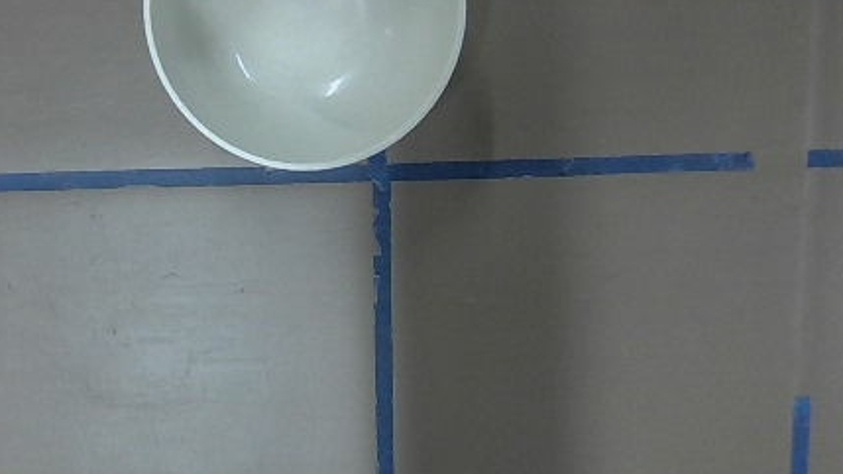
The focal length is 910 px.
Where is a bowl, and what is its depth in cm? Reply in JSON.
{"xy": [305, 0], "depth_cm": 49.1}
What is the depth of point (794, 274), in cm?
51.1
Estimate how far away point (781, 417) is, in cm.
52.1
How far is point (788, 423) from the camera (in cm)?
52.1
